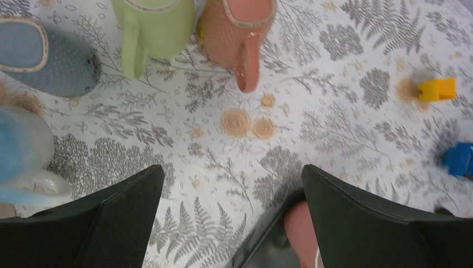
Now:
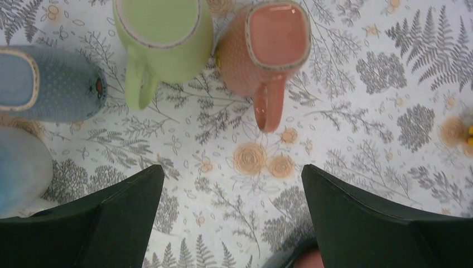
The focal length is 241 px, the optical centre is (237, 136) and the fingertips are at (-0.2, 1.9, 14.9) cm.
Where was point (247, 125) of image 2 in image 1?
[230, 93]
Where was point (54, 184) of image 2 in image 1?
[56, 158]
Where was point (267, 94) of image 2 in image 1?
[245, 56]
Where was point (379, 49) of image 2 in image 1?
[336, 22]
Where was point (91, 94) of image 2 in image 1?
[89, 67]
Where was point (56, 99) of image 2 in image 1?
[61, 64]
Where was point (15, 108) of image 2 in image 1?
[27, 69]
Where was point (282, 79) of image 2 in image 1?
[256, 37]
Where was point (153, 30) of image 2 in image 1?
out of view
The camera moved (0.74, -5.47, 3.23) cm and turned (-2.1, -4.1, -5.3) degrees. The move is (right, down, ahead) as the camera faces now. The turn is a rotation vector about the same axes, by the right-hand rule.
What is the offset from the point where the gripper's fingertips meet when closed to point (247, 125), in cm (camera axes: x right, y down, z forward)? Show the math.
Match in image 1: (230, 93)
Lens distortion: small
Without the rotation = (230, 93) rotated by (2.1, 4.1, 5.3) degrees = (252, 84)
Shift in y = 84 - 125 = -41 px
Pixels from centre = 84 - 136 = -52 px
Depth = (focal length * move down - pixels from centre * move ahead) / shift = (241 * (-5.47) - (-52) * 3.23) / (-41) = (-1318.27 - (-167.96)) / (-41) = -1150.31 / (-41) = 28.1 cm
Right of the camera = (x - centre x) * depth / focal length = (247 - 237) * 28.1 / 241 = 1.2 cm
Down from the camera = (y - centre y) * depth / focal length = (125 - 136) * 28.1 / 241 = -1.3 cm
From the fingertips = (right, down, depth) - fingertips = (1.2, -1.3, 28.1) - (-0.2, 1.9, 14.9) = (1.4, -3.2, 13.2) cm
Would closing now pinch that exact spot? no
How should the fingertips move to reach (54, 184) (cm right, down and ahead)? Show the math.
Match in image 1: (56, 158)
Lens distortion: small
Without the rotation = (56, 158) rotated by (2.1, 4.1, 5.3) degrees = (81, 133)
Shift in y = 133 - 184 = -51 px
Pixels from centre = 133 - 136 = -3 px
Depth = (focal length * move down - pixels from centre * move ahead) / shift = (241 * (-5.47) - (-3) * 3.23) / (-51) = (-1318.27 - (-9.69)) / (-51) = -1308.58 / (-51) = 25.7 cm
Right of the camera ~ -19.8 cm
Down from the camera ~ 5.2 cm
From the fingertips = (right, down, depth) - fingertips = (-19.8, 5.2, 25.7) - (-0.2, 1.9, 14.9) = (-19.6, 3.3, 10.8) cm
Would closing now pinch that exact spot? no
